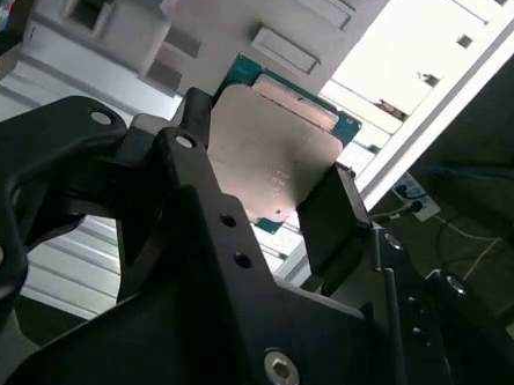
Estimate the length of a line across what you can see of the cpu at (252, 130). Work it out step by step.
True span: about 4.4 cm
Endpoints: (215, 100), (318, 182)
Apparent span = sqrt((318 - 215)^2 + (182 - 100)^2) = 132 px
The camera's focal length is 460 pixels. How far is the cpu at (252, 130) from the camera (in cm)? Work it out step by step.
Depth = focal length * true span / apparent span = 460 * 4.4 / 132 = 15.3 cm
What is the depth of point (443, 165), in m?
1.322
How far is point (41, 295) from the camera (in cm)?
55.4
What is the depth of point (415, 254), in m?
1.537
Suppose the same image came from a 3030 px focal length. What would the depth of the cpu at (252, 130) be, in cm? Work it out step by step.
Depth = focal length * true span / apparent span = 3030 * 4.4 / 132 = 101.0 cm
